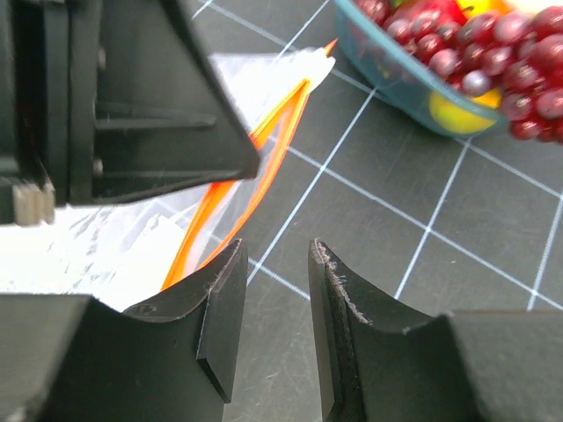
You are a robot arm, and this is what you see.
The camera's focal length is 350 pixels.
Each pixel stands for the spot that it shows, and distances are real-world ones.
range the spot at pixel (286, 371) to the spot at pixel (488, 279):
190 millimetres.
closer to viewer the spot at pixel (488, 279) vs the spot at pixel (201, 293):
The spot at pixel (201, 293).
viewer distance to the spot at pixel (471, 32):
256 millimetres.
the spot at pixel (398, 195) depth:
315 millimetres.
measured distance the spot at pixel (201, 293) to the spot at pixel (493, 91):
277 millimetres.
